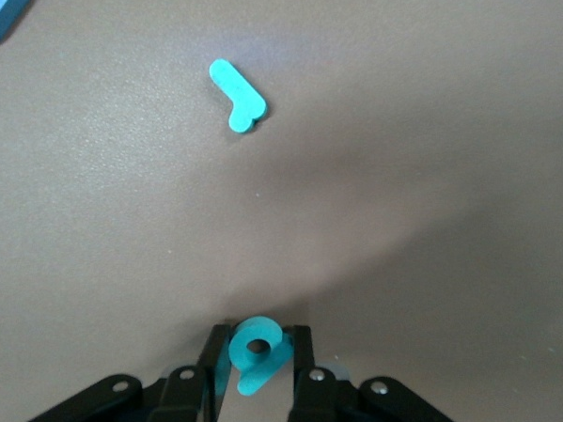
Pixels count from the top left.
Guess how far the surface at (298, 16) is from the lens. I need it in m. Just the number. 0.137
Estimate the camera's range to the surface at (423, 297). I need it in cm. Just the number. 15.8
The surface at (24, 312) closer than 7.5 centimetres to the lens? no
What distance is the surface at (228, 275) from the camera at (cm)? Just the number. 15.7
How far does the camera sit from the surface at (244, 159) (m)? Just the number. 0.147
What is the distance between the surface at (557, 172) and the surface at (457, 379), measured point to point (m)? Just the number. 0.102
